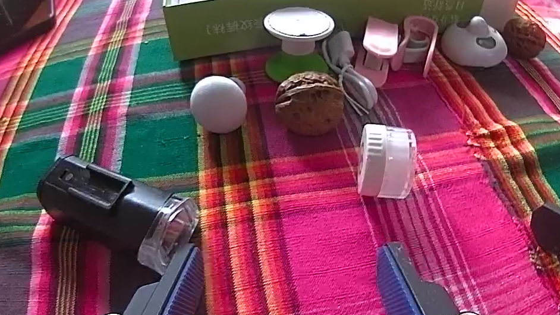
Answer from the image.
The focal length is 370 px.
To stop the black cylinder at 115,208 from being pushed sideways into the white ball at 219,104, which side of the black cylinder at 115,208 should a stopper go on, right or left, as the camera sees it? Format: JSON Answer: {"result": "right"}
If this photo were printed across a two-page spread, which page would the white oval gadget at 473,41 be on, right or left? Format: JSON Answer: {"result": "right"}
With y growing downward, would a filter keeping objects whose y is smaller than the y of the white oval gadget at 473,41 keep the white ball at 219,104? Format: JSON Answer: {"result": "no"}
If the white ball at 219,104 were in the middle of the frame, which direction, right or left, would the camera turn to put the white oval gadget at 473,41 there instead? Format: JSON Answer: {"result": "right"}
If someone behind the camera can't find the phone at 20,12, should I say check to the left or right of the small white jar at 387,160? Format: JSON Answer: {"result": "left"}
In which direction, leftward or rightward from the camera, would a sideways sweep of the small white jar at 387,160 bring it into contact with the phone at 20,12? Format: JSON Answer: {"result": "leftward"}
